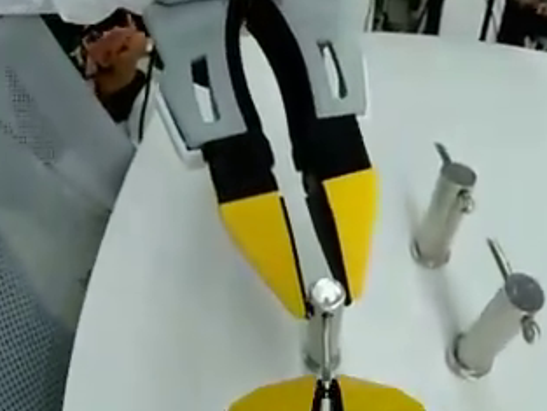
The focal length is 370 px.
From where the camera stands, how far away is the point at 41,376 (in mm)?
181

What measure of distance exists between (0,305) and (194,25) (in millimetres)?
190

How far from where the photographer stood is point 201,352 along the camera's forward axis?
18.0 centimetres

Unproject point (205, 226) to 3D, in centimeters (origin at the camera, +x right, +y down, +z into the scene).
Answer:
(-4.5, 1.4, 24.4)

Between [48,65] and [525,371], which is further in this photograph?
[48,65]

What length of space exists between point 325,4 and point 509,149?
0.809 feet

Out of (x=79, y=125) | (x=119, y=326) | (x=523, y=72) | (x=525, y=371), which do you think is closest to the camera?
(x=525, y=371)

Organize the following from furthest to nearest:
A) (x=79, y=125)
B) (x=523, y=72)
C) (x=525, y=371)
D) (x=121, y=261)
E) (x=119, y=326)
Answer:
(x=523, y=72) > (x=79, y=125) > (x=121, y=261) > (x=119, y=326) > (x=525, y=371)

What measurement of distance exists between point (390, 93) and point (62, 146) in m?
0.313

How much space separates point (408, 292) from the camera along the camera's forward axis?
19.6cm

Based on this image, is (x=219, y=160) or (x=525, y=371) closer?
(x=219, y=160)

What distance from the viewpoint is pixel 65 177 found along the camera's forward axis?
0.247 metres

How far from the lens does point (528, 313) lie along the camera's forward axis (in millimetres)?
111

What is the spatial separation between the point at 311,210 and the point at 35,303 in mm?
187

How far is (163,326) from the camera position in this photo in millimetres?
192

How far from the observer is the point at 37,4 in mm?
202

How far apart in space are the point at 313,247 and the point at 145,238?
111mm

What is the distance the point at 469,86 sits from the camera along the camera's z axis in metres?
0.379

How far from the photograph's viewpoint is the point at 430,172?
0.882 ft

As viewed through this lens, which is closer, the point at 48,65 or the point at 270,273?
the point at 270,273

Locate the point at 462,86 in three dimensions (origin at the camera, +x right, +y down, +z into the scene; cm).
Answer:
(21.6, -14.0, 37.7)

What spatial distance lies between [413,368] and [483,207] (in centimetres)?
13.8

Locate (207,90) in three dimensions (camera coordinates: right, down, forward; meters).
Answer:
(-0.024, -0.042, 0.129)
